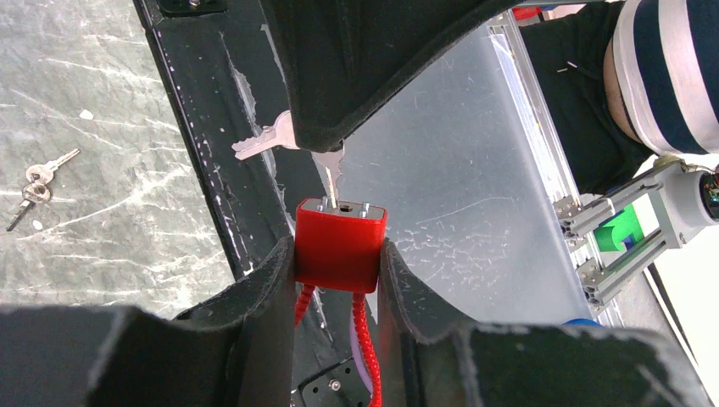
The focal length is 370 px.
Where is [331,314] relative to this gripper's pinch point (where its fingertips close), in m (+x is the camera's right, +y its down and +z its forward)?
(-0.023, 0.103, 0.257)

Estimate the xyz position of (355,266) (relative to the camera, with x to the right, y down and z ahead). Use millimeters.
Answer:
(-1, 22, 133)

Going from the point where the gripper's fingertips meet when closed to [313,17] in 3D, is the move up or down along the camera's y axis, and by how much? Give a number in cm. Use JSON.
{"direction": "up", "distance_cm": 7.0}

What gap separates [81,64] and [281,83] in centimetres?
19.1

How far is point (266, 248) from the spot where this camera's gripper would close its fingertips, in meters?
0.260

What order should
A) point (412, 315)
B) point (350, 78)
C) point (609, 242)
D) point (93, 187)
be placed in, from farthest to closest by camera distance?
point (609, 242) > point (93, 187) > point (350, 78) > point (412, 315)

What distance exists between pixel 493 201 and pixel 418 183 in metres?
0.140

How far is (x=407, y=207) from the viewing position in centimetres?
47.8

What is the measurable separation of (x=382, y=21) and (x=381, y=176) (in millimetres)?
374

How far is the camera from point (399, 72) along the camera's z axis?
101mm

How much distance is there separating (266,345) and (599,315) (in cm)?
71.9

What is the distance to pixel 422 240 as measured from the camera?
0.481 metres

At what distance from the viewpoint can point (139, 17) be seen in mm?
371

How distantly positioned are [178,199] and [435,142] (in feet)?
1.111

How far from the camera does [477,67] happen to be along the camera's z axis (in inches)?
23.18

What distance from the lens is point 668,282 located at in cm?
214.6

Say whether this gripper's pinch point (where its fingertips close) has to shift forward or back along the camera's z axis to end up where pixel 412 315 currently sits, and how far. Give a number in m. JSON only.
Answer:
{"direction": "back", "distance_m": 0.073}

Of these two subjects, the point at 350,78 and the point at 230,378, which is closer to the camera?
the point at 230,378

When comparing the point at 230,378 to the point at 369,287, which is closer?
the point at 230,378

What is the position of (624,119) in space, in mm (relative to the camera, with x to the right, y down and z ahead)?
(566, -183, 771)

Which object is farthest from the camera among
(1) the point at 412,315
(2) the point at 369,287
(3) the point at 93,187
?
(3) the point at 93,187

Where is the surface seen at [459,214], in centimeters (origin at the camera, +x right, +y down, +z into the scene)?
(14.2, 1.2, 51.7)

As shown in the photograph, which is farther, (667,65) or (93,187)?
(667,65)

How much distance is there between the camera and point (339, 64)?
0.353 ft

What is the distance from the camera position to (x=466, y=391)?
0.032 meters

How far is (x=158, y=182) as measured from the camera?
35.5 cm

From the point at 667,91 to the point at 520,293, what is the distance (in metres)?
0.519
